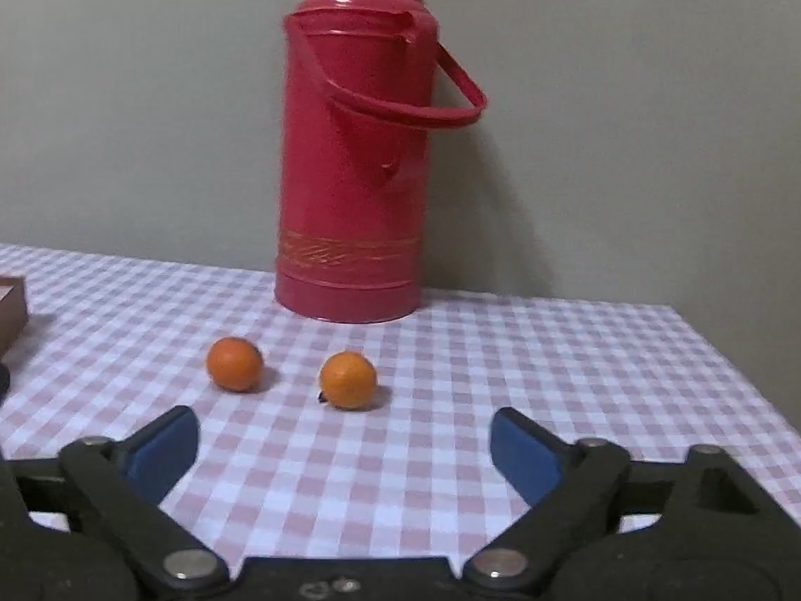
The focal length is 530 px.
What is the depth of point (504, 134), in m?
0.568
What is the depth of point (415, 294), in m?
0.531
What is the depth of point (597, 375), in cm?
41.5
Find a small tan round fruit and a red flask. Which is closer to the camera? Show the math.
Small tan round fruit: at (346, 375), depth ≈ 34.4 cm
Red flask: at (365, 51), depth ≈ 41.9 cm
Compare the depths: 34.4 < 41.9
Answer: small tan round fruit
